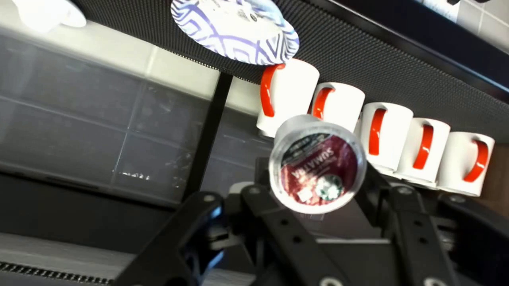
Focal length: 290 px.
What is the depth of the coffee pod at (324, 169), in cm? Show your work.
True size ≈ 4.8 cm
Opposite edges: (271, 153), (363, 182)
Size in pixels = √((363 − 271)² + (182 − 153)²) = 96 px
Distance from the camera = focal length × true size / size in pixels = 290 × 4.8 / 96 = 14.5 cm
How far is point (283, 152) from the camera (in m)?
0.142
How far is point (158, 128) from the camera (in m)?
0.550
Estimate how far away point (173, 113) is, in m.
0.559
